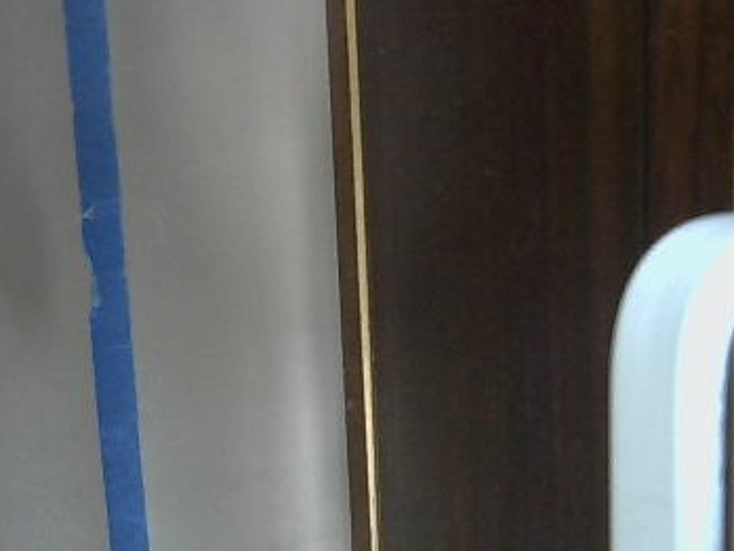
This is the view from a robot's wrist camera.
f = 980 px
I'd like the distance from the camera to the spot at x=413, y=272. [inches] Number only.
9

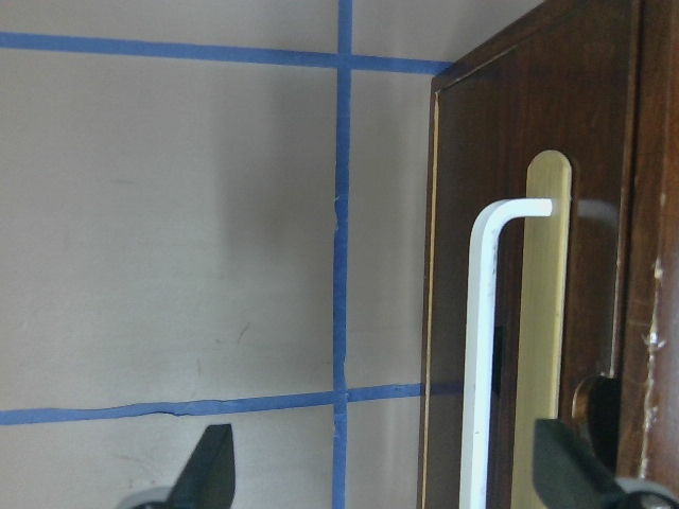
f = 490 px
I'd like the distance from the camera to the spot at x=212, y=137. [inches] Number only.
13

